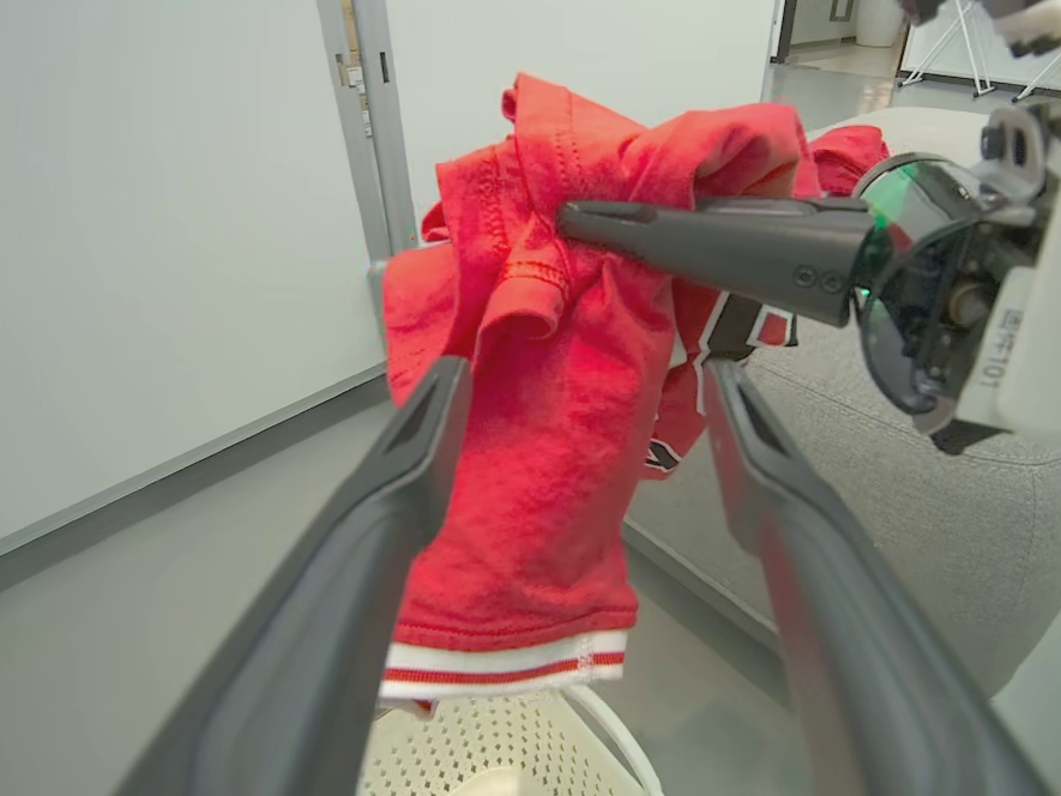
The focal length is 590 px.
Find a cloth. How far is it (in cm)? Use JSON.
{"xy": [526, 632], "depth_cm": 17.5}
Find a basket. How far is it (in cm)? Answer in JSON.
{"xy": [484, 737], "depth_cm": 47.9}
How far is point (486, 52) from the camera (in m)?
0.831
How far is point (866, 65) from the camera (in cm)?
400.1
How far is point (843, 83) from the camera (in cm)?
367.7
